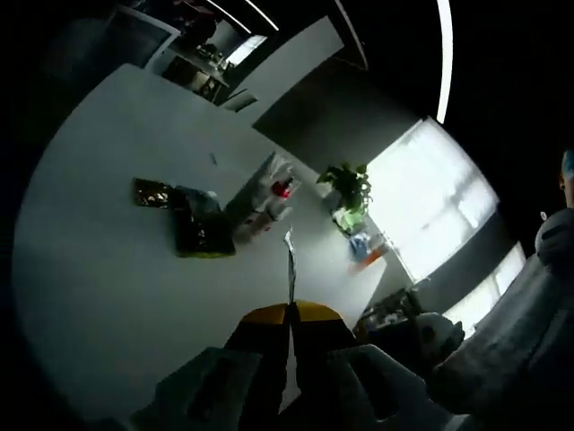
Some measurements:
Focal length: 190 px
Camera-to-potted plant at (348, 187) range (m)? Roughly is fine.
about 1.2 meters
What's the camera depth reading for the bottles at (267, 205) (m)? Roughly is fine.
about 0.4 meters
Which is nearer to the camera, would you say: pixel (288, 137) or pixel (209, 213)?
pixel (209, 213)
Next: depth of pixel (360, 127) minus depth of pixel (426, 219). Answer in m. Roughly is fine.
about 0.5 meters
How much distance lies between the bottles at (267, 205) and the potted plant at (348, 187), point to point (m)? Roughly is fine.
about 0.9 meters
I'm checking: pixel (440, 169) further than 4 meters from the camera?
no
